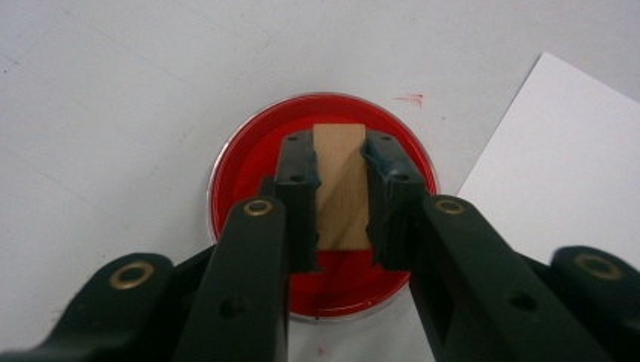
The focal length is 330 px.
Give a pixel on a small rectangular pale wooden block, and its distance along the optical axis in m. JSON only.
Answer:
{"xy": [341, 184], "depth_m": 0.099}

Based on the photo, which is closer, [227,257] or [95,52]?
[227,257]

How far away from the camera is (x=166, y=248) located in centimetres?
11.7

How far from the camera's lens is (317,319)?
4.00 inches

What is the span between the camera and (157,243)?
0.118 metres

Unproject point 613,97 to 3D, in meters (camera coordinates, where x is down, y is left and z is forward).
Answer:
(-0.035, -0.123, 0.137)

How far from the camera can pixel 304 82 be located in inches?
5.34

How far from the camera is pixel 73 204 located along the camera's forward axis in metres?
0.120

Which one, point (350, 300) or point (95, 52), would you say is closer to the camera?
point (350, 300)

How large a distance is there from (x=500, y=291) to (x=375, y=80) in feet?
0.338

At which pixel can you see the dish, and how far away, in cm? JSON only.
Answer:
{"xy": [249, 159], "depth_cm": 11.4}

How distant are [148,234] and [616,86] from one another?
0.198 meters

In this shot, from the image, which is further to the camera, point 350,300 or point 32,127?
point 32,127

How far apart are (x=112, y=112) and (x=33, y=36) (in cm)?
5.1

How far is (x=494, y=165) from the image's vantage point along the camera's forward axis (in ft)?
0.421

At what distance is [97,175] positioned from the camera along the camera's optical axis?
0.124m

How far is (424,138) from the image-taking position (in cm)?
13.1

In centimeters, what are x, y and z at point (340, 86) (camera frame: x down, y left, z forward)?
(-3.9, -0.8, 13.5)

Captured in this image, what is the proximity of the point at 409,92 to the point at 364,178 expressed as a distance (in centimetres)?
5.7
